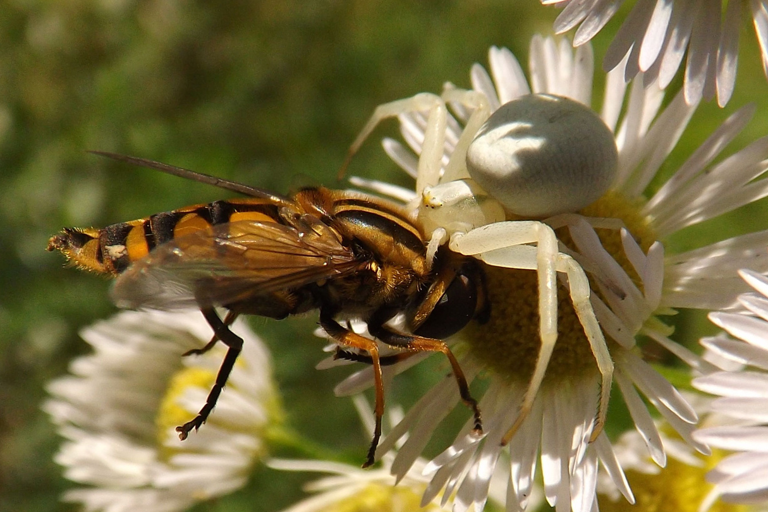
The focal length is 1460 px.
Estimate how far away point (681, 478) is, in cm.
4.8
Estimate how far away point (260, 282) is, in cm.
3.7
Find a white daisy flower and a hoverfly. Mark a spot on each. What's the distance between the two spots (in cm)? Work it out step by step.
White daisy flower: at (581, 247), depth ≈ 4.0 cm
Hoverfly: at (291, 274), depth ≈ 3.8 cm
Gap across the image ≈ 0.8 cm
Depth gap = 4.0 − 3.8 = 0.2 cm
Total distance = √(gap across the image² + depth gap²) = √(0.8² + 0.2²) = 0.8 cm
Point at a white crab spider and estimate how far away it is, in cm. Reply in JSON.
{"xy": [511, 188], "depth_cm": 4.0}
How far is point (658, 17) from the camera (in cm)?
3.9
